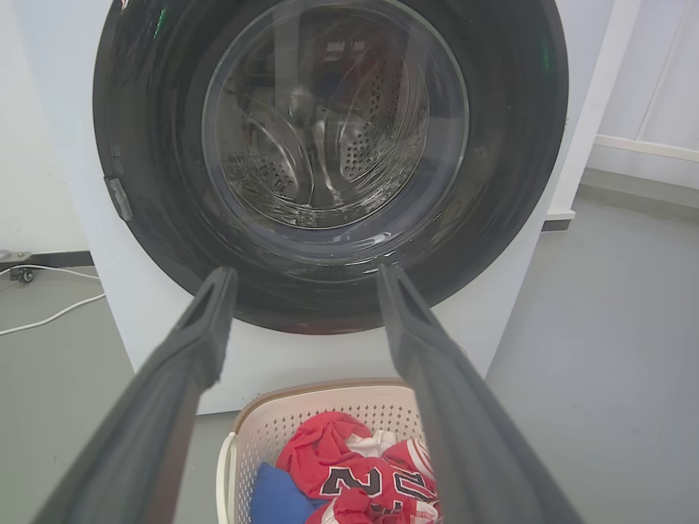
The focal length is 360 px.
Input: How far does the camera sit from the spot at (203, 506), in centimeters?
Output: 51.3 cm
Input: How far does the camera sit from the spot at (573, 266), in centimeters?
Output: 113.6 cm
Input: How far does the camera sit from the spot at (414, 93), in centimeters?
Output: 41.8 cm
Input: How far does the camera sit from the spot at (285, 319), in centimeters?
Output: 47.6 cm
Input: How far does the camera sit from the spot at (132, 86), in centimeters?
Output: 30.9 cm
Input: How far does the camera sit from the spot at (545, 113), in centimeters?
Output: 38.8 cm
